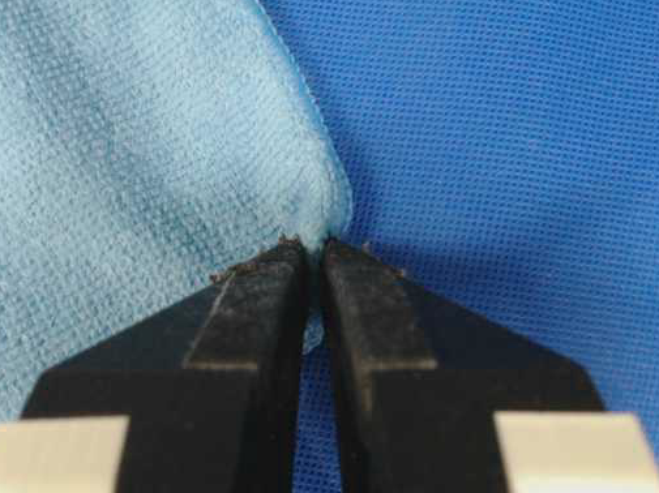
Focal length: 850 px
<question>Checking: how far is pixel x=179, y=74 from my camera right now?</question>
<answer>I'd estimate 17.8 cm.</answer>
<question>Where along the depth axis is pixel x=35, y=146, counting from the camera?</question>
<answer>Estimated at 17.4 cm.</answer>
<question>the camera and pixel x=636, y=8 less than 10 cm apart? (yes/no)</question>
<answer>no</answer>
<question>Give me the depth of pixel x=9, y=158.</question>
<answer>The camera is 17.4 cm from pixel x=9, y=158.</answer>
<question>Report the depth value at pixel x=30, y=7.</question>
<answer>Depth: 17.7 cm.</answer>
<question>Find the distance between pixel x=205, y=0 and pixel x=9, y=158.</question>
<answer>The distance is about 5.3 cm.</answer>
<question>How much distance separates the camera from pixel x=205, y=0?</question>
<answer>I'd say 17.9 cm.</answer>
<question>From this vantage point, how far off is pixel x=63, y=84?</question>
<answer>17.6 cm from the camera.</answer>
